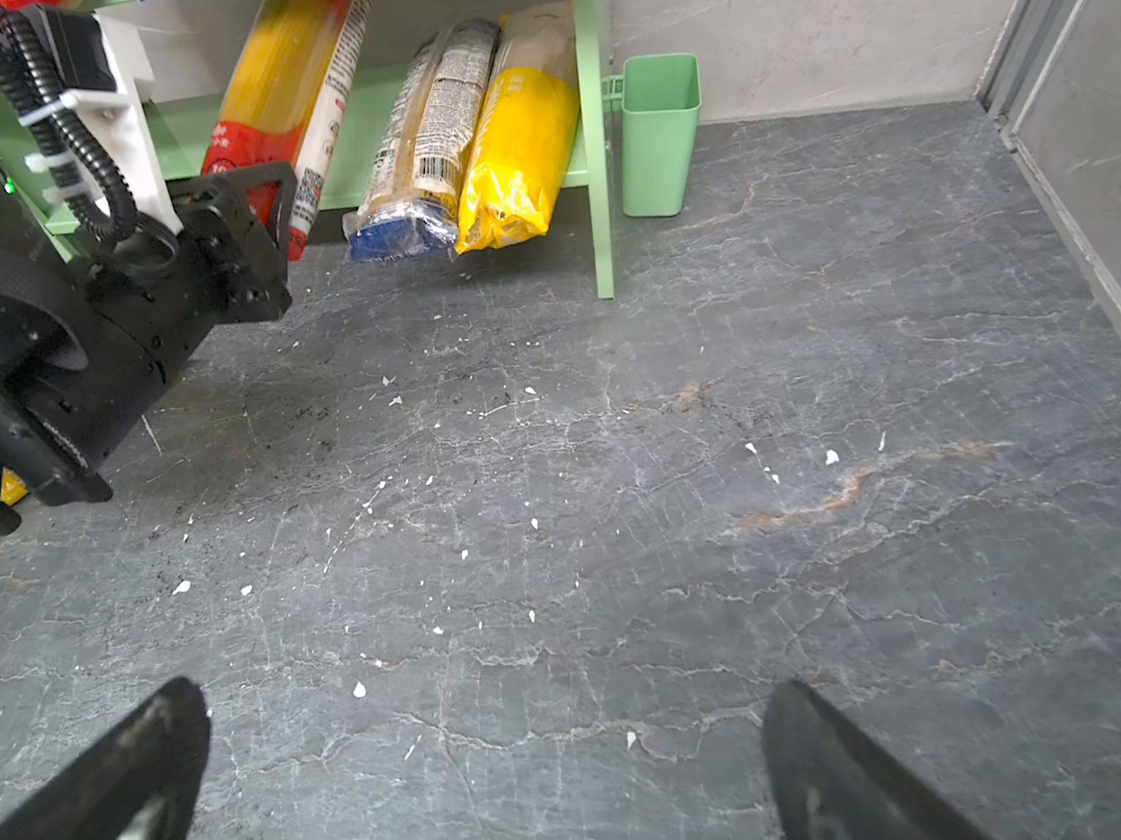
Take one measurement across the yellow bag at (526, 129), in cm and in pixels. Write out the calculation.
Actual span ≈ 6.3 cm
Opposite edges: (481, 119), (573, 141)
Span in the image = √((573 − 481)² + (141 − 119)²) = 95 px
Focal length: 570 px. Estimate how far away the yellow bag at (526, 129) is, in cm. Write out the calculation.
Distance from the camera = focal length × actual span / span in the image = 570 × 6.3 / 95 = 37.8 cm
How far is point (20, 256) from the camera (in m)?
0.208
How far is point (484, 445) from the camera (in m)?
0.427
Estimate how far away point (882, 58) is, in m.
0.562
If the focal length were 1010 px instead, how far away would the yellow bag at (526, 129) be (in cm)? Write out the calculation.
Distance from the camera = focal length × actual span / span in the image = 1010 × 6.3 / 95 = 67.0 cm
